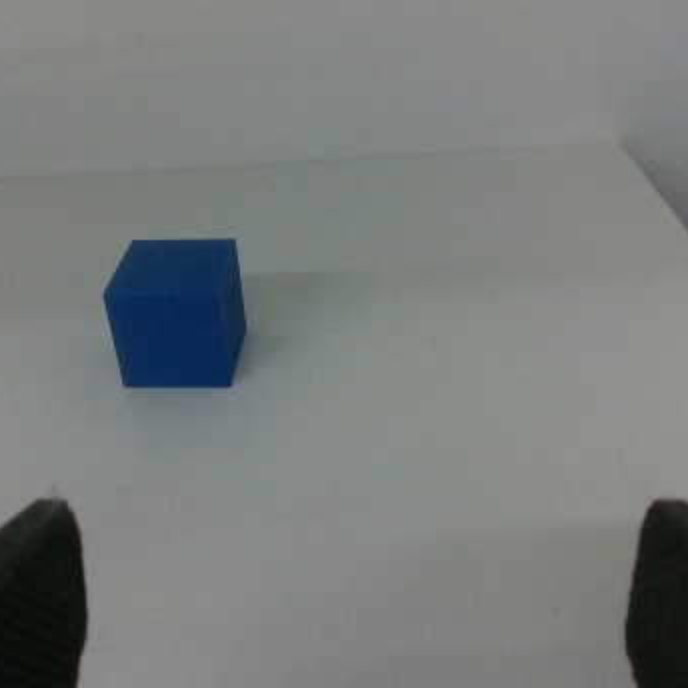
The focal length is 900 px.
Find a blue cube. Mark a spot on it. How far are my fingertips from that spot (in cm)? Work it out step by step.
Where the fingertips would meet: at (350, 576), depth ≈ 11.9 cm
Blue cube: at (173, 295), depth ≈ 38.2 cm
Ahead = object depth − fingertip depth = 38.2 − 11.9 = 26.3 cm
Right of the fingertips ≈ -5.9 cm
Down from the fingertips ≈ -4.8 cm
Straight-line distance = √(ahead² + right² + down²) = √(26.3² + (-5.9)² + (-4.8)²) = 27.4 cm
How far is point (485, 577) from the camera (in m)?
0.311
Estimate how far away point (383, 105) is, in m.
0.605
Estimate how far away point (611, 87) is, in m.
0.600
